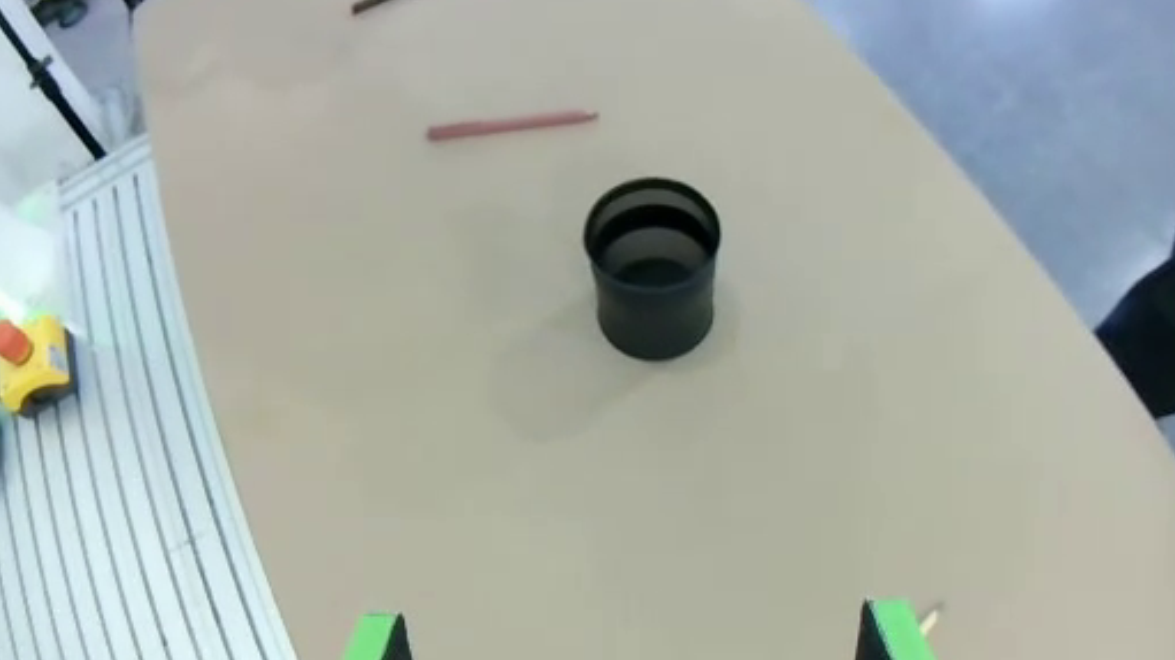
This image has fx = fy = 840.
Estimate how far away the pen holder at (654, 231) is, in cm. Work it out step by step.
Actual size: about 12.0 cm
Opposite edges: (651, 178), (651, 359)
Apparent size = 359 - 178 = 181 px
Distance = focal length * actual size / apparent size = 840 * 12.0 / 181 = 55.7 cm
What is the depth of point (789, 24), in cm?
69.4
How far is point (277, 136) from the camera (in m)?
0.677
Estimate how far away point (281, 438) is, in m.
0.566
